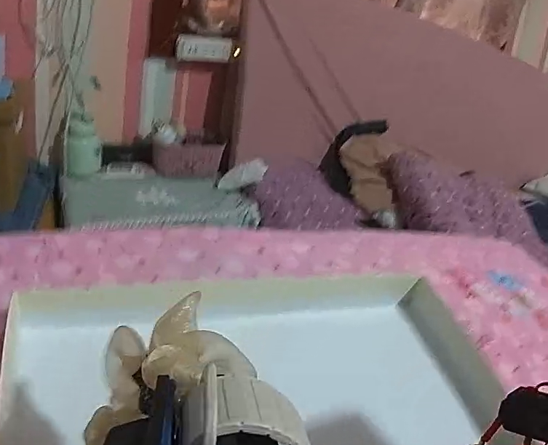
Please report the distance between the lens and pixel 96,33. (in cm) ~102 centimetres
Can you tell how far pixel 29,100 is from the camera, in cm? ~103 centimetres
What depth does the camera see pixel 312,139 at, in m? ~1.27 metres
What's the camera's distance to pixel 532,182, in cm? ~172 centimetres
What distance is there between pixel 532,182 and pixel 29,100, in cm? ~189 centimetres
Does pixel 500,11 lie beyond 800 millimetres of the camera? yep
